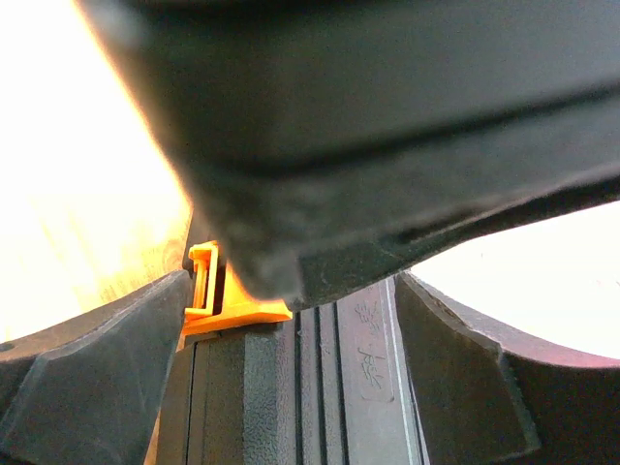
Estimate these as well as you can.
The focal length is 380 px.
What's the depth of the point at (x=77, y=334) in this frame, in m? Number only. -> 0.083
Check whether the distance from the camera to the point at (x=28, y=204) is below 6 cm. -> no
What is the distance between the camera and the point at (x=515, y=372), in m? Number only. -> 0.063
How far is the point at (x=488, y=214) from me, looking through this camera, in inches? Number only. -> 2.3
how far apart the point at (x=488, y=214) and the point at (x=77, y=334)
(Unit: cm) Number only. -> 8.7
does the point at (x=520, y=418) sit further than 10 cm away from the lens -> no
